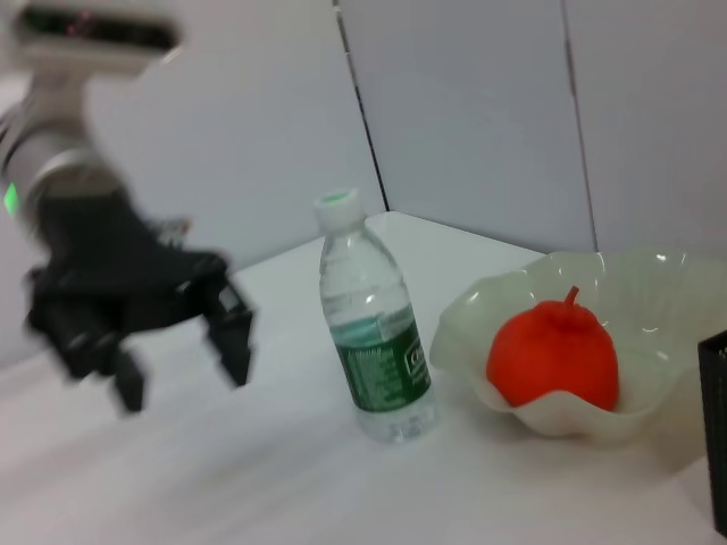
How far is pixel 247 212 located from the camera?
3.013ft

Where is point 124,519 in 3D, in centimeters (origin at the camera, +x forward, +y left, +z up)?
(48.9, 17.4, -17.3)

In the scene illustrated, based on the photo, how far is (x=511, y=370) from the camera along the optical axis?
1.452 ft

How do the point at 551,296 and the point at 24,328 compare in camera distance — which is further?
the point at 24,328

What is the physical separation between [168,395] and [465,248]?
36.3 centimetres

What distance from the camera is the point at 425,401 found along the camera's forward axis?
1.575 feet

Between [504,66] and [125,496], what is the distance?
1.662 feet

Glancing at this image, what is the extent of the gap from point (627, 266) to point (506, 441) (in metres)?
0.180

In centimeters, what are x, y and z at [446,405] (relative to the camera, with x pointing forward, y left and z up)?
(51.3, -5.6, -9.8)

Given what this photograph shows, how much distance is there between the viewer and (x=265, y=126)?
0.896 meters

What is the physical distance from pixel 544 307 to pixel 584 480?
0.362ft

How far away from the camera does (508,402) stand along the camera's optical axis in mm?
448

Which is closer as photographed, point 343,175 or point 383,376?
point 383,376

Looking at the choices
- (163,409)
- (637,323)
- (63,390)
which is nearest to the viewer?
(637,323)

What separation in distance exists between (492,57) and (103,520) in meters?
0.532

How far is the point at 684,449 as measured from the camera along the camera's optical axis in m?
0.409

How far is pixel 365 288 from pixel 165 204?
504mm

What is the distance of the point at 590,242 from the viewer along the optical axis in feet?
2.195

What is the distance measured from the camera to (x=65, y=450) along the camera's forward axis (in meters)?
0.602

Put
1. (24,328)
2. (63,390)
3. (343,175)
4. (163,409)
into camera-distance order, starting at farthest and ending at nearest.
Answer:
1. (343,175)
2. (24,328)
3. (63,390)
4. (163,409)

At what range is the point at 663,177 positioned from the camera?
1.843ft

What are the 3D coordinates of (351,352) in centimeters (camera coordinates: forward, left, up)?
(46.1, 1.3, -5.3)

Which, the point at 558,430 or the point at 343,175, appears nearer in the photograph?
the point at 558,430
